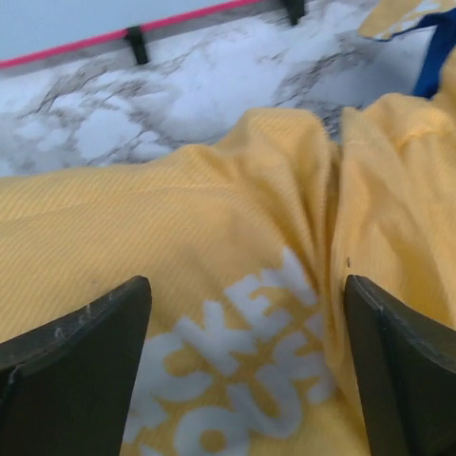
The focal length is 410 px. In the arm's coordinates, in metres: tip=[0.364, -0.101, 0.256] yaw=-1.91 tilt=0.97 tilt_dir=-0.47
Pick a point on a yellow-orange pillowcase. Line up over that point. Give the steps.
Yellow-orange pillowcase: at (53, 238)
Spot straight below the gripper: (244, 283)
Offset right in the image ≈ -0.075 m
Offset up in the image ≈ 0.018 m
Image right, in the arm's axes = (cos(yaw), sin(yaw)) = (cos(-1.91), sin(-1.91)) = (-0.333, -0.943)
Image up, in the arm's axes = (-sin(yaw), cos(yaw)) = (0.943, -0.333)
Move = offset right * image right + offset up * image up = -0.075 * (-0.333, -0.943) + 0.018 * (0.943, -0.333) = (0.042, 0.065) m
Target = tip + move = (0.364, -0.101) + (0.042, 0.065) = (0.406, -0.036) m
Distance to move = sqrt(0.042^2 + 0.065^2) = 0.077 m
Lined up already (within 0.02 m)? 0.077 >= 0.02, so no
